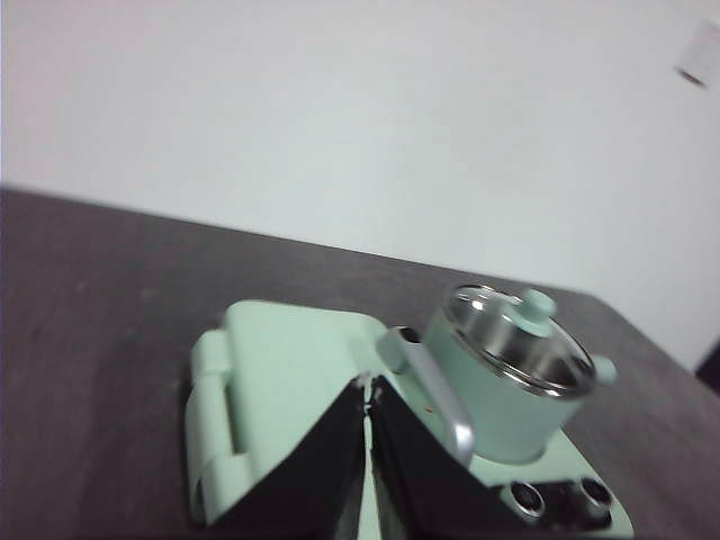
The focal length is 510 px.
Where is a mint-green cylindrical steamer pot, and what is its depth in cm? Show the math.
Location: (521, 376)
Opposite edges: (442, 300), (561, 426)
Size in pixels = sqrt((561 - 442)^2 + (426 - 300)^2) = 173 px
Real size: about 15.1 cm
Distance from the camera = focal length * real size / size in pixels = 510 * 15.1 / 173 = 44.5 cm
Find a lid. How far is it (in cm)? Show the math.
Location: (511, 332)
Opposite edges: (460, 287), (591, 388)
Size in pixels = sqrt((591 - 460)^2 + (388 - 287)^2) = 165 px
Real size: about 15.1 cm
Distance from the camera = focal length * real size / size in pixels = 510 * 15.1 / 165 = 46.7 cm
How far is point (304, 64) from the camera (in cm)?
68.3
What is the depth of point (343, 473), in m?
0.08
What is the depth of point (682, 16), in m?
0.84
